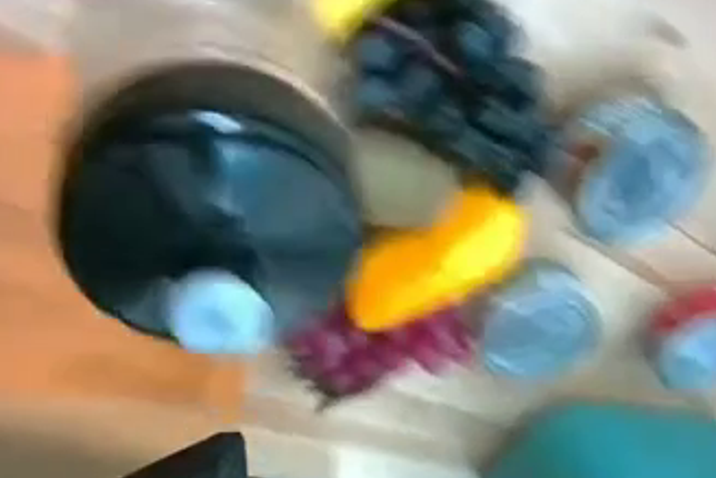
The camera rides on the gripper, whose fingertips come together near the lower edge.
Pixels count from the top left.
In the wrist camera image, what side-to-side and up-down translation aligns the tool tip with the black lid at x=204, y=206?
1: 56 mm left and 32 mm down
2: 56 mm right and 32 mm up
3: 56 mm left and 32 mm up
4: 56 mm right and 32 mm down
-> 3
